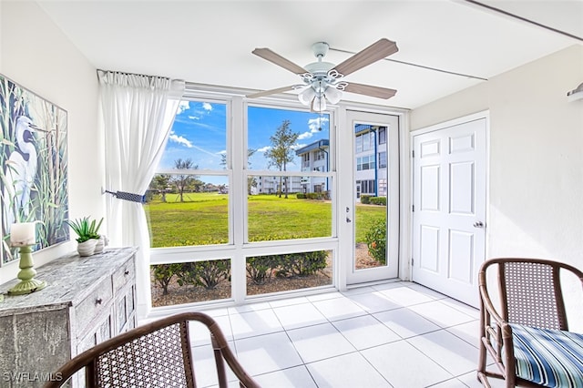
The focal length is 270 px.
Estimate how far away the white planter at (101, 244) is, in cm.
191.0
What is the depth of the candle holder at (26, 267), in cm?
120.3
